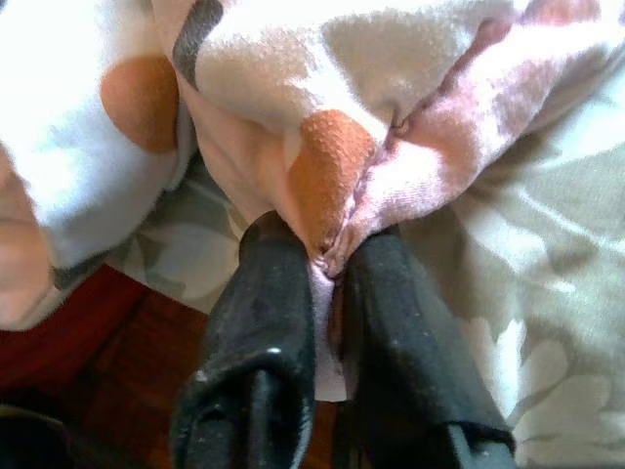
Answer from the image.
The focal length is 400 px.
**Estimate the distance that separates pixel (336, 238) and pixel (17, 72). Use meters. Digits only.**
0.084

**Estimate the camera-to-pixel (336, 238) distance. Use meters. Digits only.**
0.067

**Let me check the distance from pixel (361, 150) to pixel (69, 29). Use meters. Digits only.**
0.080

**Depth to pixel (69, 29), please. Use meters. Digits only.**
0.094

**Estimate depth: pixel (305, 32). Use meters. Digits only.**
0.063

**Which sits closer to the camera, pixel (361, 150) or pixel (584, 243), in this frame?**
pixel (361, 150)

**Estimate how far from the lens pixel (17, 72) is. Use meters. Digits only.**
0.090

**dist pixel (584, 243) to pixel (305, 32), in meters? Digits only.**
0.091

